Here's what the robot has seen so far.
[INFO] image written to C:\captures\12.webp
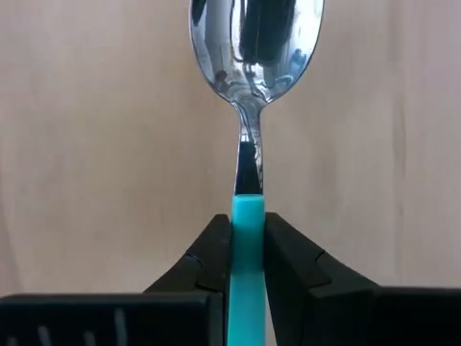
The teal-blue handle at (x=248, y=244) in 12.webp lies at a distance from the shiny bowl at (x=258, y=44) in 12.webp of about 0.062 m.
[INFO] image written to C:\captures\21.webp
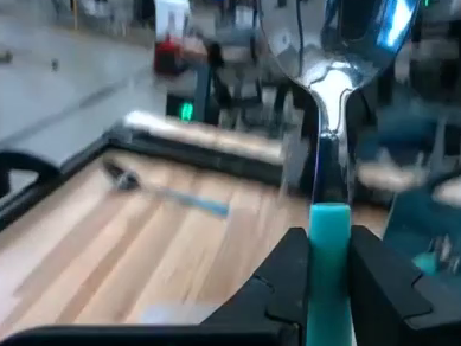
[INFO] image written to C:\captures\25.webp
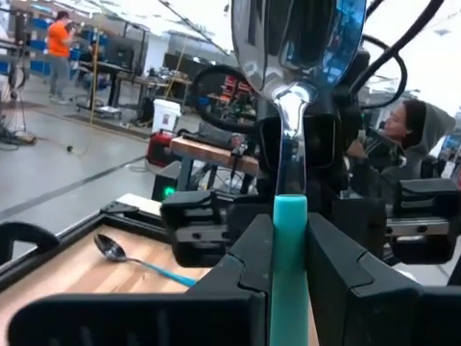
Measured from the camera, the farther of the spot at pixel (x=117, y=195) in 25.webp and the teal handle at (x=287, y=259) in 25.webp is the spot at pixel (x=117, y=195) in 25.webp.
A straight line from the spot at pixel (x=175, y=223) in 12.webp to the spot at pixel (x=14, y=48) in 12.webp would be 0.088 m long.
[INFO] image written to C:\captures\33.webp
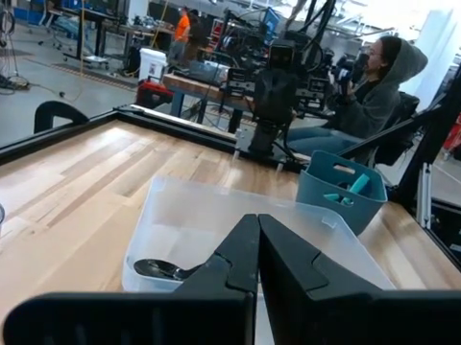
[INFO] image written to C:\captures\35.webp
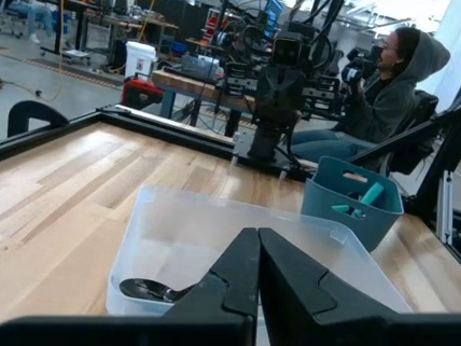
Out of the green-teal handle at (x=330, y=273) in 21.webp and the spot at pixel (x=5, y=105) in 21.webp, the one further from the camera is the spot at pixel (x=5, y=105) in 21.webp.
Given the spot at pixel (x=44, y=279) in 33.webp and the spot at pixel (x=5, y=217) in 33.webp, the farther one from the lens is the spot at pixel (x=5, y=217) in 33.webp.
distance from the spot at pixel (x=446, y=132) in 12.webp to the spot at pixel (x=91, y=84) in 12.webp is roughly 0.171 m
